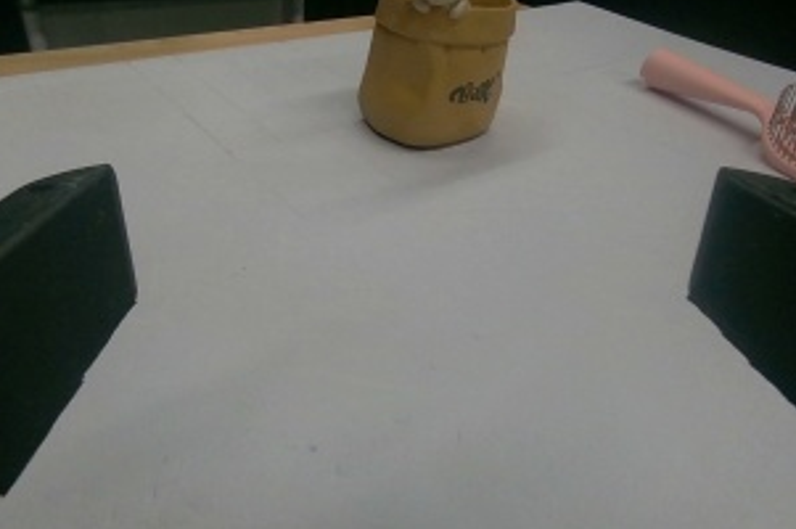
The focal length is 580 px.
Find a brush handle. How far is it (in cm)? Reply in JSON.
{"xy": [673, 75], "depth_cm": 42.0}
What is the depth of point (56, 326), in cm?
7.1
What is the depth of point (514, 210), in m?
0.282
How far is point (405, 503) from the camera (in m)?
0.152
